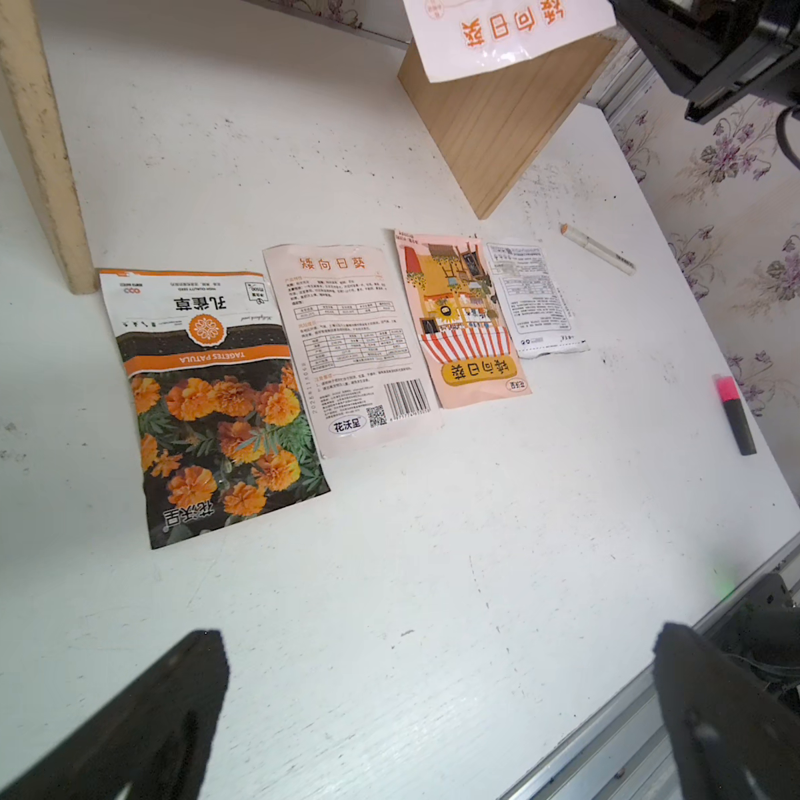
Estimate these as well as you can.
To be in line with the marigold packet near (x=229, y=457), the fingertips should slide fourteen centimetres left.
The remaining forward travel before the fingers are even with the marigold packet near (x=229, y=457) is nineteen centimetres.
